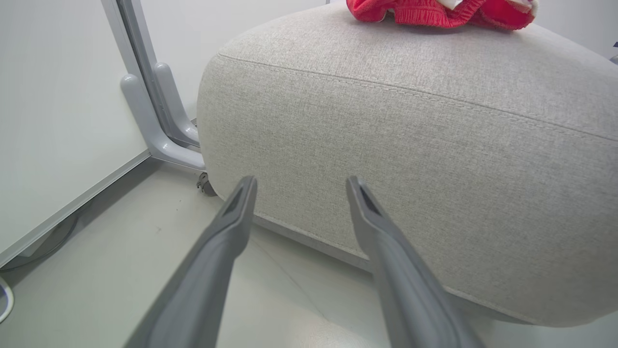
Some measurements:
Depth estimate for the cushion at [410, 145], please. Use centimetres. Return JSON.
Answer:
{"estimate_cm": 20.8}
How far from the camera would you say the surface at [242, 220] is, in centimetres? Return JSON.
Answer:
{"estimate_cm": 8.6}
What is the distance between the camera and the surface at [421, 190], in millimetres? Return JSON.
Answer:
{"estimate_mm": 220}
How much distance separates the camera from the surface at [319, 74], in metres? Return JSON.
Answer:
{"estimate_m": 0.232}
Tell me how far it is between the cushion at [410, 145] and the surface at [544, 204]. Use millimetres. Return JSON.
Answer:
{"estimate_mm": 116}
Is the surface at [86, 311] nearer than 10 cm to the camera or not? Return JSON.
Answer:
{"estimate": false}
